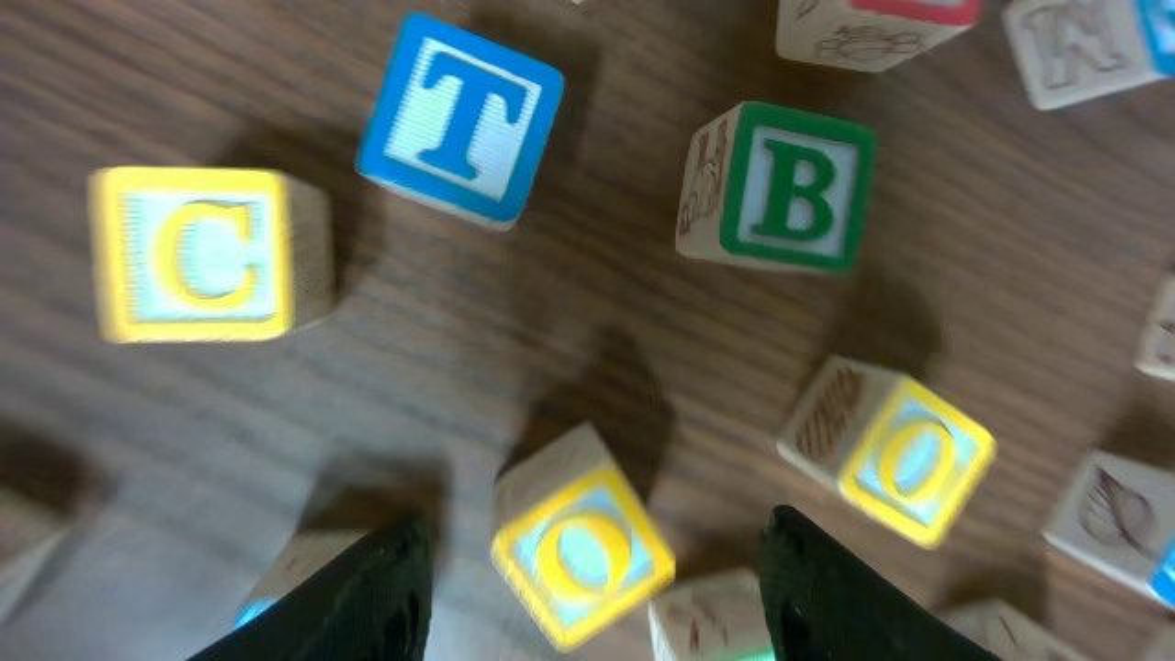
How far away from the viewer does the cube located at column 581, row 553 sit?
Answer:
Looks like 12.1 cm.
Before I pick it up, is the cube located at column 581, row 553 wider than 8 cm? Reply YES or NO.
Answer:
NO.
